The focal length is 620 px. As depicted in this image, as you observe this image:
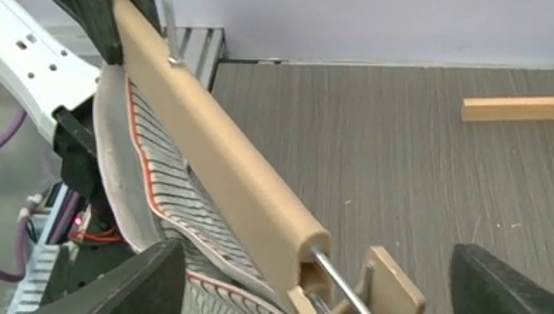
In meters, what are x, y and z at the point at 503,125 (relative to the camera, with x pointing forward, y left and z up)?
(0.681, -0.258, 0.035)

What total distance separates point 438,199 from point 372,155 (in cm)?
8.9

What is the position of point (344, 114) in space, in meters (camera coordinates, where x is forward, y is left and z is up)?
(0.714, -0.080, 0.049)

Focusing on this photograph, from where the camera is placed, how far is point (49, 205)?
2.123 feet

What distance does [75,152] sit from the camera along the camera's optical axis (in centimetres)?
51.2

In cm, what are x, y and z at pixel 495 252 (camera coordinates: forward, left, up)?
(56.6, -20.7, -9.0)

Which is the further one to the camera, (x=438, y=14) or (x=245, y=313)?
(x=438, y=14)

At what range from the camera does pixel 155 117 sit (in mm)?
247

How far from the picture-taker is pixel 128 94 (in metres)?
0.261

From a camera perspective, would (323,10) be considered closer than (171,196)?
No

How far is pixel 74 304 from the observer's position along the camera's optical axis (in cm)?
10.3

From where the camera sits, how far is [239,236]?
179 mm

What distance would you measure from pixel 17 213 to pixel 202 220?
48.6 centimetres

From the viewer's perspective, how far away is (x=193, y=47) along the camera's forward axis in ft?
2.657

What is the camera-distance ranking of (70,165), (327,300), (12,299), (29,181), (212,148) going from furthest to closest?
(29,181) > (12,299) > (70,165) > (212,148) > (327,300)

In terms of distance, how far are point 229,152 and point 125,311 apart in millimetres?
76

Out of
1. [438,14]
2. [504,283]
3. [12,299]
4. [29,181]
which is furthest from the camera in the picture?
[438,14]

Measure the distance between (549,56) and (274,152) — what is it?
411mm

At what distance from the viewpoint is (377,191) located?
0.630 metres

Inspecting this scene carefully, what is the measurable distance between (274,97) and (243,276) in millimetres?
559

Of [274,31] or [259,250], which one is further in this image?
[274,31]

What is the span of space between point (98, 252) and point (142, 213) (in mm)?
370

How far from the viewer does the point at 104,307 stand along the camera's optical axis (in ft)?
0.331
